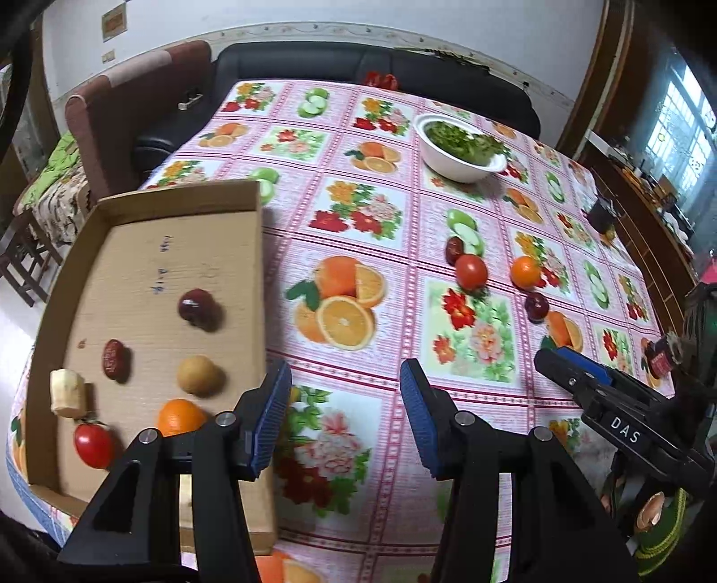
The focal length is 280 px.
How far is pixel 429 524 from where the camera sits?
0.130 m

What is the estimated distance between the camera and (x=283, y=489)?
139 millimetres

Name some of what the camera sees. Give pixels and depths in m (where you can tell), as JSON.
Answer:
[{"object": "red date", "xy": [114, 356], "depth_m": 0.145}, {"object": "dark plum", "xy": [196, 305], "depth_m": 0.177}, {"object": "small red tomato", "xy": [92, 445]}, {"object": "pale chunk", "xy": [66, 393]}, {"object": "brownish round fruit", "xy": [196, 374], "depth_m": 0.150}]

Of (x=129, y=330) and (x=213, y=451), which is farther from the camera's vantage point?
(x=129, y=330)

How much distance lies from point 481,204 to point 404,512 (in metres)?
0.358

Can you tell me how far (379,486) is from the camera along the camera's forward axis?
146 millimetres

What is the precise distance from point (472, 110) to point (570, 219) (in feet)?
3.607

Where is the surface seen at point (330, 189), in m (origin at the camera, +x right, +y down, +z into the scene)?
(-0.017, -0.121, 0.305)

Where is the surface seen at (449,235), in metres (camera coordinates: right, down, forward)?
(0.116, -0.065, 0.286)

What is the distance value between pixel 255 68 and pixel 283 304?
1.492 metres

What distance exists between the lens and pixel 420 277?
9.82 inches

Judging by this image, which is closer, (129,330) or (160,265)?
(129,330)

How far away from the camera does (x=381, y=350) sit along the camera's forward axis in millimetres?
204

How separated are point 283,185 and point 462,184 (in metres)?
0.247

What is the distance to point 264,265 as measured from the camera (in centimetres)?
23.5

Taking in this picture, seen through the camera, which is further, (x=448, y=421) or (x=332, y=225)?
(x=332, y=225)

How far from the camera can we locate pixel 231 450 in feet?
0.215

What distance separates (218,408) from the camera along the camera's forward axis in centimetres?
15.9
